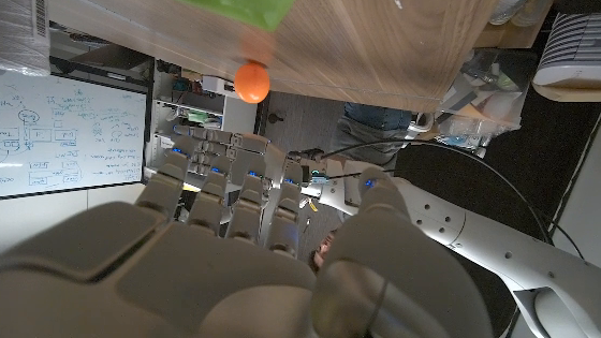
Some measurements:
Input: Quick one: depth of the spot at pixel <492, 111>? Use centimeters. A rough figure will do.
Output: 118 centimeters
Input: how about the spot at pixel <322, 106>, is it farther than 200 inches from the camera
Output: no
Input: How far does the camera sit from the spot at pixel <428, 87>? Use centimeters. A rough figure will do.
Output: 42 centimeters
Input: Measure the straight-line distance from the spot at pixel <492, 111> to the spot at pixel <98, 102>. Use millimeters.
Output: 2480 millimeters
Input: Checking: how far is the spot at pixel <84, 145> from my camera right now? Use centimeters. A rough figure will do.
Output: 169 centimeters
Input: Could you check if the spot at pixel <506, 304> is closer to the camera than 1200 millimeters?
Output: no
